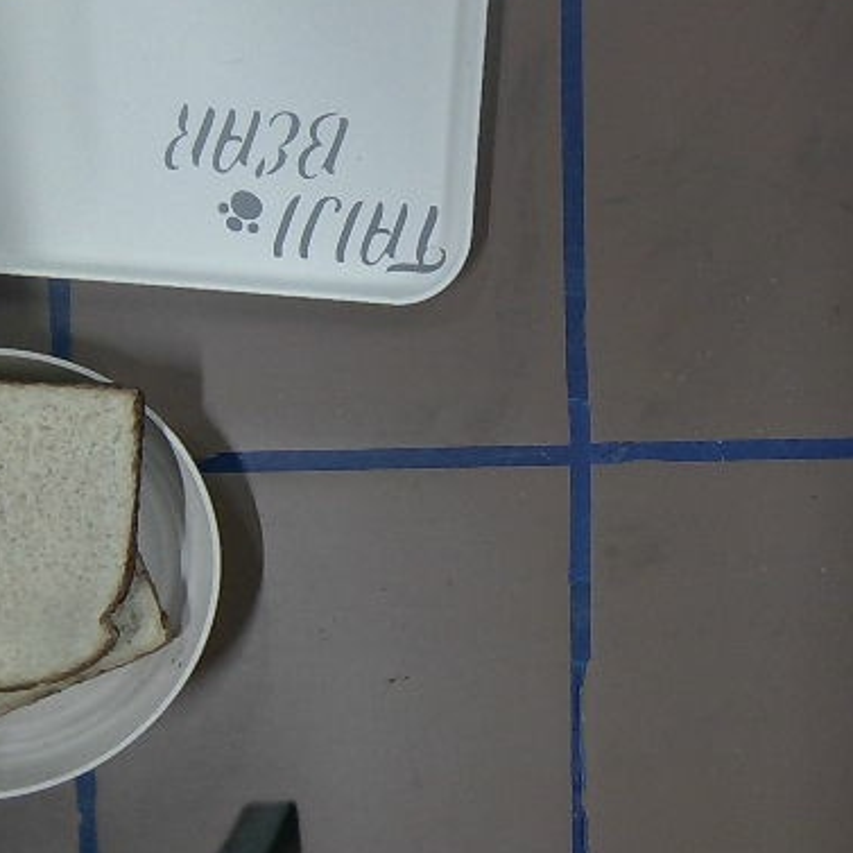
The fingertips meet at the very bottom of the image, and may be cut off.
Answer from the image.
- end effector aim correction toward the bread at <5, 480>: 24.5 centimetres to the left, 0.7 centimetres up.
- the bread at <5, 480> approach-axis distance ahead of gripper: 30.2 centimetres.
